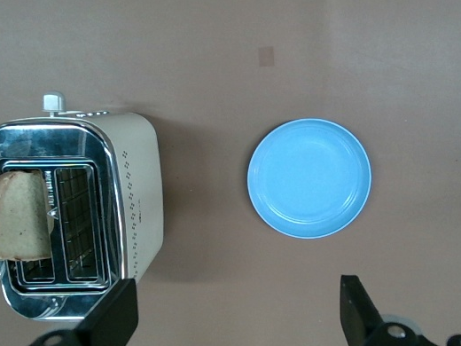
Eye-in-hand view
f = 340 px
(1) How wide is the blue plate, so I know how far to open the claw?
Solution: 200 mm
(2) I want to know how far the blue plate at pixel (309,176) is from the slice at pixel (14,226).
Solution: 400 mm
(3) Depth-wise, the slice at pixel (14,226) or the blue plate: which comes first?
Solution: the slice
